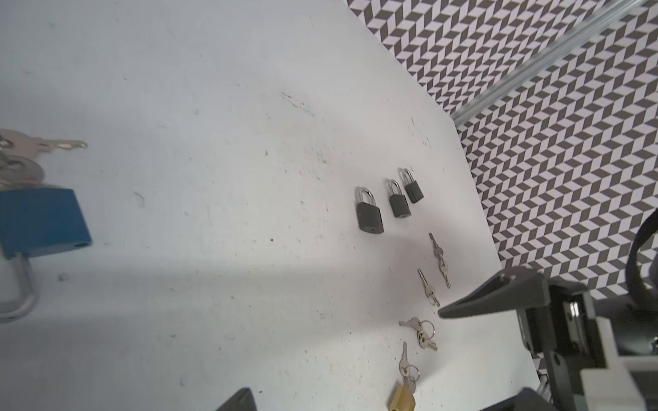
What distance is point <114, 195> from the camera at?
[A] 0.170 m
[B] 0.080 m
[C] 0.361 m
A

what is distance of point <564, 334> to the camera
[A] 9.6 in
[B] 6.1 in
B

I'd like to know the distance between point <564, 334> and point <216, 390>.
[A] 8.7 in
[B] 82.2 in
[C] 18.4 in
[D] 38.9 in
A

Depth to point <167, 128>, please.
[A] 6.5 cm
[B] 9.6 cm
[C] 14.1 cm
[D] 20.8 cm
D

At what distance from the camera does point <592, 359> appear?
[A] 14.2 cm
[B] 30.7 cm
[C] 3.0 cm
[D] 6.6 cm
A

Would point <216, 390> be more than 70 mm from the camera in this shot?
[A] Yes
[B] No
A

